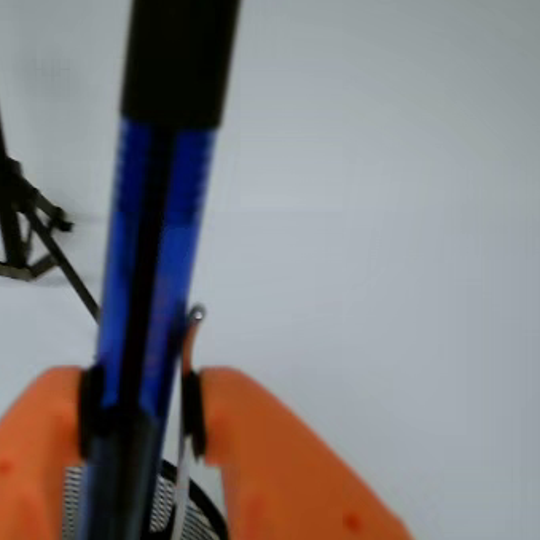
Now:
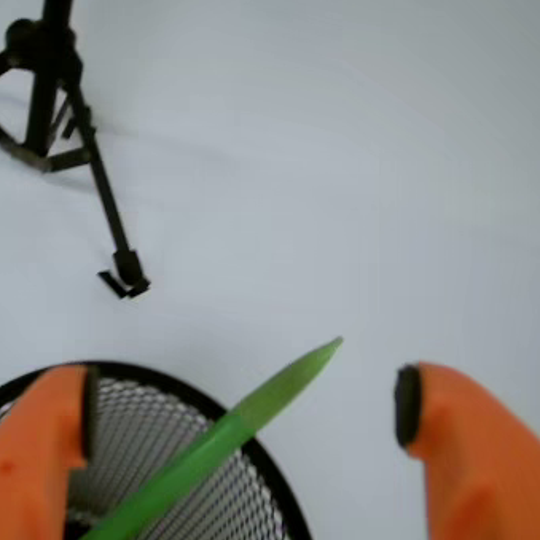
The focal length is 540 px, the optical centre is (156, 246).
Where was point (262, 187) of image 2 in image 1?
[225, 232]
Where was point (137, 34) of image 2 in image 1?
[80, 139]
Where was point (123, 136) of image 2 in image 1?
[94, 225]
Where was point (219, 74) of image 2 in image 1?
hidden
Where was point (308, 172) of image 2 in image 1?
[265, 206]
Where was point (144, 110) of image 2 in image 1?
[107, 198]
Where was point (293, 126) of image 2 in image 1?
[239, 171]
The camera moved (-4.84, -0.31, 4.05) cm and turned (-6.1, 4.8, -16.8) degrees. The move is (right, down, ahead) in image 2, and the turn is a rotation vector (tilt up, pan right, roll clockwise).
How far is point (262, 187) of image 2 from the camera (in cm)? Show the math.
In image 1: (225, 232)
Lens distortion: small
With the camera's turn undone = (225, 232) rotated by (6.1, -4.8, 16.8) degrees = (190, 189)
Shift in x = 190 - 262 = -72 px
Pixels from centre = 190 - 156 = 34 px
Depth = (focal length * move right - pixels from centre * move ahead) / shift = (540 * (-4.84) - 34 * 4.05) / (-72) = (-2613.6 - 137.7) / (-72) = -2751.3 / (-72) = 38.2 cm
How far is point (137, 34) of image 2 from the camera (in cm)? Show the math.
In image 1: (80, 139)
Lens distortion: small
With the camera's turn undone = (80, 139) rotated by (6.1, -4.8, 16.8) degrees = (75, 52)
Shift in x = 75 - 137 = -62 px
Pixels from centre = 75 - 156 = -81 px
Depth = (focal length * move right - pixels from centre * move ahead) / shift = (540 * (-4.84) - (-81) * 4.05) / (-62) = (-2613.6 - (-328.05)) / (-62) = -2285.55 / (-62) = 36.9 cm
